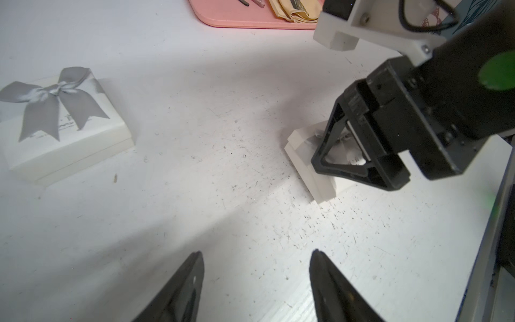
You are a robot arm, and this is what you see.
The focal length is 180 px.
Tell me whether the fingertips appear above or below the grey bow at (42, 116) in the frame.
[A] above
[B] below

B

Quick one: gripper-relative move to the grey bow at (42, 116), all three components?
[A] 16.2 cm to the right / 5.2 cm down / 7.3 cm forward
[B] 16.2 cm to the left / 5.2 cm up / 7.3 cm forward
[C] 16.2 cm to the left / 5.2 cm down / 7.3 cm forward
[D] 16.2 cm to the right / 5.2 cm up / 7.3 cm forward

B

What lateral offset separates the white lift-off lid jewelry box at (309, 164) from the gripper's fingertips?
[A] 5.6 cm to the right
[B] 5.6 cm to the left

A

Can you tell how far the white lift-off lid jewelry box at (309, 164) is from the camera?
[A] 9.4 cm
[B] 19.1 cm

B

